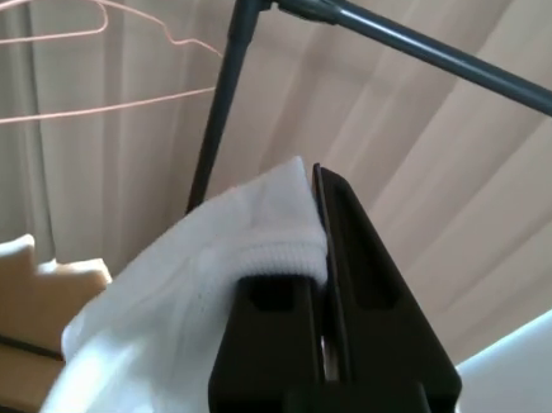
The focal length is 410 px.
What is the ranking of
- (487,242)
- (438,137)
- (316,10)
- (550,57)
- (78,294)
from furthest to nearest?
(78,294) → (487,242) → (438,137) → (550,57) → (316,10)

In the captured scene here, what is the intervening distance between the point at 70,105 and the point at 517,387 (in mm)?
1390

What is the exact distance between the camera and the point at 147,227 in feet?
3.964

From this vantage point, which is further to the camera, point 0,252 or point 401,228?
point 0,252

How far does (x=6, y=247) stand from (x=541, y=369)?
1.641 m

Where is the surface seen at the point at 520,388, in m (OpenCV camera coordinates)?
(0.688, 0.511, 1.162)

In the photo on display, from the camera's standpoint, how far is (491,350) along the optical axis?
1.314 m

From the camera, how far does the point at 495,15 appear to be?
2.068ft

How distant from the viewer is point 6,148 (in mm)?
1069

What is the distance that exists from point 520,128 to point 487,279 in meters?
0.478

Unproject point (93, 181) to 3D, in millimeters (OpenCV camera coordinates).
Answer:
(-493, -67, 1112)

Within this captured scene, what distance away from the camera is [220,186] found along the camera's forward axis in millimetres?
1024

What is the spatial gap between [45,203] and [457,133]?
3.440 ft

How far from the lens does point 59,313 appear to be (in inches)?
49.90

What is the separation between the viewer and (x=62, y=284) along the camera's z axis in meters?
1.332

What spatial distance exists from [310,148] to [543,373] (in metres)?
0.888

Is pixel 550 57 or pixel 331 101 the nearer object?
pixel 550 57

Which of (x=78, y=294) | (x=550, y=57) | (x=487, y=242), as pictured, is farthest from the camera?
(x=78, y=294)

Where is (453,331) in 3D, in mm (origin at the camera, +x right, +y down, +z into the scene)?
(553, 389, 1291)

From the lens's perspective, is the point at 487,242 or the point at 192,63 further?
the point at 487,242

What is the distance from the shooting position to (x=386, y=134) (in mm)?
844

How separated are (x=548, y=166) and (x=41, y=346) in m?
1.362

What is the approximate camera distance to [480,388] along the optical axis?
1.313 metres
